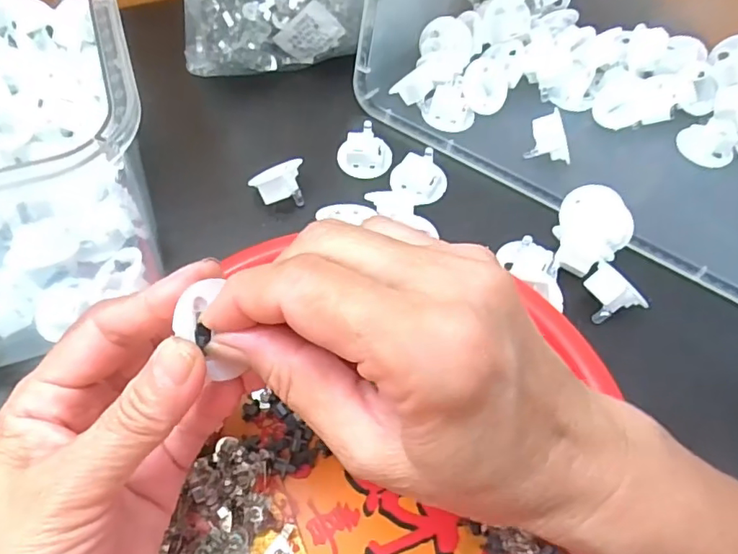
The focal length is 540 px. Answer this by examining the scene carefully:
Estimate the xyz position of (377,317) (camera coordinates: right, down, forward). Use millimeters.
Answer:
(2, 10, 132)

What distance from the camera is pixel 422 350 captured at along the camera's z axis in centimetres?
12.8

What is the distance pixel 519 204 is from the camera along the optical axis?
327 mm

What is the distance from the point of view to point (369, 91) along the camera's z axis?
1.148 feet

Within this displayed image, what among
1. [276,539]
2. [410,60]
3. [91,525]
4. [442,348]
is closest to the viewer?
[442,348]

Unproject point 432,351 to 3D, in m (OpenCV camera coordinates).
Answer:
(0.015, 0.017, 0.128)

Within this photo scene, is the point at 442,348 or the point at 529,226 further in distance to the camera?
the point at 529,226

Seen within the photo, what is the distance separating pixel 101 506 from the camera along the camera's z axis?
6.12 inches

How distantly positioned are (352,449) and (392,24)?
0.977ft

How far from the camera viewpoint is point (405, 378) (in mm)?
130

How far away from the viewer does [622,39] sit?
361 mm

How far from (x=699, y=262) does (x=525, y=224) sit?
0.093 m

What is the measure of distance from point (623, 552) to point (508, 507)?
40 mm

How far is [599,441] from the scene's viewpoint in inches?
6.52

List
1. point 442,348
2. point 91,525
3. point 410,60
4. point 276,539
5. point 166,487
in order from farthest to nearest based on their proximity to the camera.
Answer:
point 410,60 → point 276,539 → point 166,487 → point 91,525 → point 442,348

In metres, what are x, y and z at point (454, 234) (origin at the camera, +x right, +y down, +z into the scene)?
(0.049, -0.025, 0.319)

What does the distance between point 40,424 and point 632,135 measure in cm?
35.5

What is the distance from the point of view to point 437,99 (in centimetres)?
34.0

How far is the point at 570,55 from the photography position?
36.0 cm

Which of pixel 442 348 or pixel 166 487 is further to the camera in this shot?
pixel 166 487

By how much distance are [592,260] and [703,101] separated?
158 mm

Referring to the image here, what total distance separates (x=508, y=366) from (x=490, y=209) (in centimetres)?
20.3

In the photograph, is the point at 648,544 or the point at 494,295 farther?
the point at 648,544
